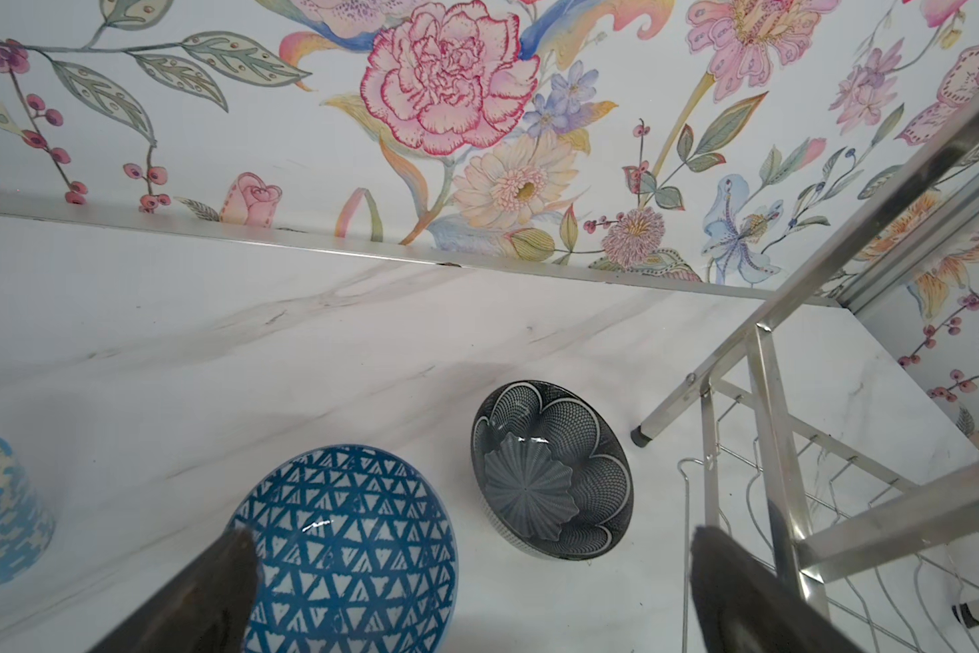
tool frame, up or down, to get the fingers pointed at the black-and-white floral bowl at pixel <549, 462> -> Down.
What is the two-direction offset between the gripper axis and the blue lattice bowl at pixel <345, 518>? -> 3.0 in to the left, then 5.7 in down.
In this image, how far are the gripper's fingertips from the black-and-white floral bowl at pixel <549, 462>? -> Roughly 10.3 in.
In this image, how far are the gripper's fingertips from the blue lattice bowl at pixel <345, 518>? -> Roughly 8.1 in.
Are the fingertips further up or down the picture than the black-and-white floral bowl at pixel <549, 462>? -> Down.
